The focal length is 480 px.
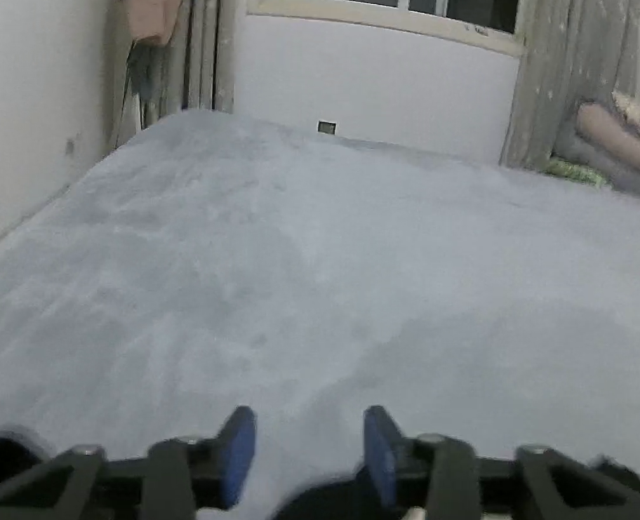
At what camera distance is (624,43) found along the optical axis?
6.741ft

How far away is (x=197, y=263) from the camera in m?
0.495

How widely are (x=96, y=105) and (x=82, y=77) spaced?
0.196 m

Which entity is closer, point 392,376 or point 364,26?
point 392,376

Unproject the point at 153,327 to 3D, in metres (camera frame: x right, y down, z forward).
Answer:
(-0.137, 0.054, 0.370)

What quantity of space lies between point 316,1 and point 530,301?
2.107m

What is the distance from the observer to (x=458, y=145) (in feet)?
7.847

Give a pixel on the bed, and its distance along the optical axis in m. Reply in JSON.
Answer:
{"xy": [300, 284], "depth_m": 0.488}

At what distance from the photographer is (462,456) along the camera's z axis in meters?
0.098

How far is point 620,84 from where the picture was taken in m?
2.173

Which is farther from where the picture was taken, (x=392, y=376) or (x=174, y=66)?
(x=174, y=66)

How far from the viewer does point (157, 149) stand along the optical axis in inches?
36.14

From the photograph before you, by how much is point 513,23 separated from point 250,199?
7.718ft

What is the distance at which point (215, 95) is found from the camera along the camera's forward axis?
2.143 metres

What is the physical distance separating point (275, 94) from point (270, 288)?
6.541 feet

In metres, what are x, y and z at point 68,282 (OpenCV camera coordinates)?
(-0.241, 0.017, 0.411)

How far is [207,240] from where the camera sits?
0.555m

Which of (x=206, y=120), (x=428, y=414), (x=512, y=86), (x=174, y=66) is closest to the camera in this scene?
(x=428, y=414)
